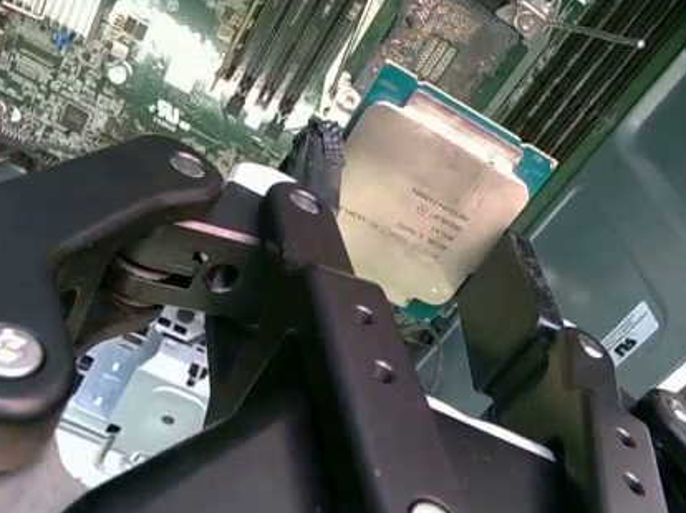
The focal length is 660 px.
What's the camera depth reading for the point at (20,510)? Use meters. 0.063 m
Tell me how far into the scene the point at (131,4) sits, measured from the camera. Use meters. 0.289 m
Depth estimate for the point at (532,5), please. Use meters. 0.279 m
How much distance separates the camera from the point at (487,310)? Use meters. 0.148 m
Which has the larger depth value, the point at (653,229) or the point at (463,323)? the point at (653,229)
What's the straight distance from the point at (385,512) over to the point at (487,310)? Use meters. 0.091 m
If I'm looking through this camera, how far away is the point at (385,512)? Use meters. 0.062 m
